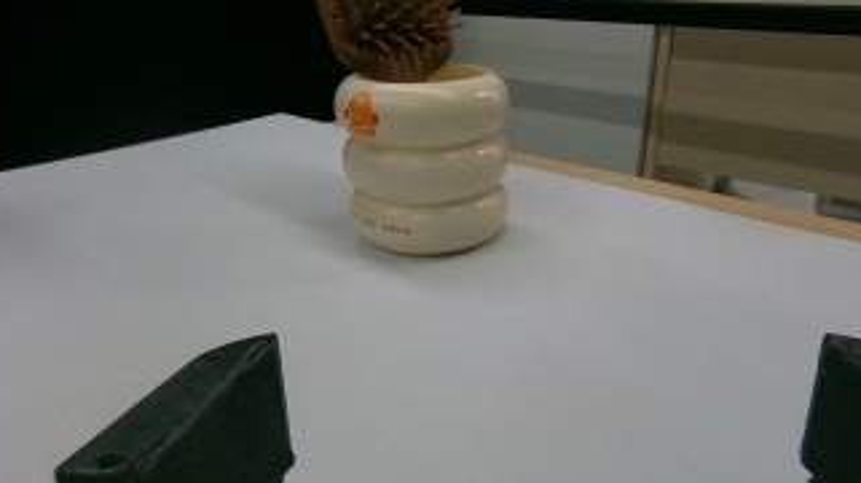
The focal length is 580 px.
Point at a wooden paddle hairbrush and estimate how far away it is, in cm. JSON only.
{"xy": [387, 33], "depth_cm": 33.6}
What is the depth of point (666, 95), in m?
1.429
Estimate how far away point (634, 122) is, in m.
1.470
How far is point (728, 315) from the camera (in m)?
0.300
